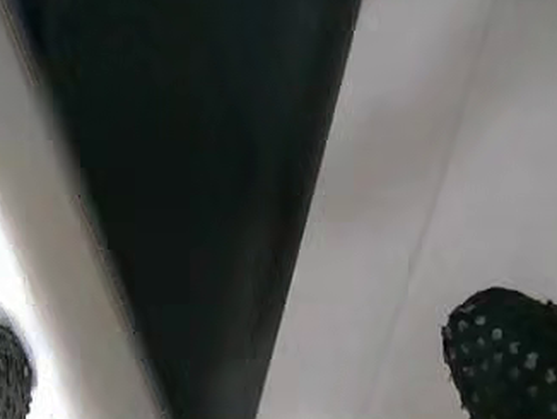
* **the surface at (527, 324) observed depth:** 9.0 cm
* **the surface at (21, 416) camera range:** 8.9 cm
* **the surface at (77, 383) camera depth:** 9.1 cm
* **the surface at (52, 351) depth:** 8.8 cm
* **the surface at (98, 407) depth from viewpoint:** 9.2 cm
